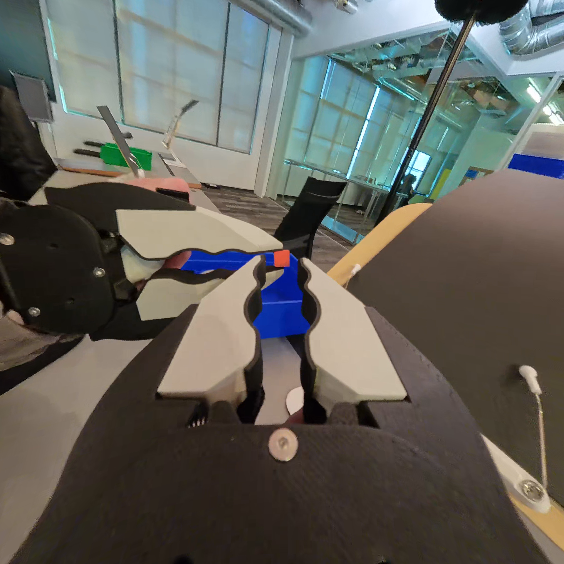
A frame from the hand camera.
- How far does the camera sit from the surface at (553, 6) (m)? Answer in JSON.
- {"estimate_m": 2.049}
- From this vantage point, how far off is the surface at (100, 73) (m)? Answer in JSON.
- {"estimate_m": 3.449}
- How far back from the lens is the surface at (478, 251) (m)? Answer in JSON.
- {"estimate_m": 0.285}
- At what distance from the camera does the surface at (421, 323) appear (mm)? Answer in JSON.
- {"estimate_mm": 263}
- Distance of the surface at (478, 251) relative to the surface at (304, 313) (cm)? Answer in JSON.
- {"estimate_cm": 29.0}
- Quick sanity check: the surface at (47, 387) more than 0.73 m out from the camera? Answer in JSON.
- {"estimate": false}
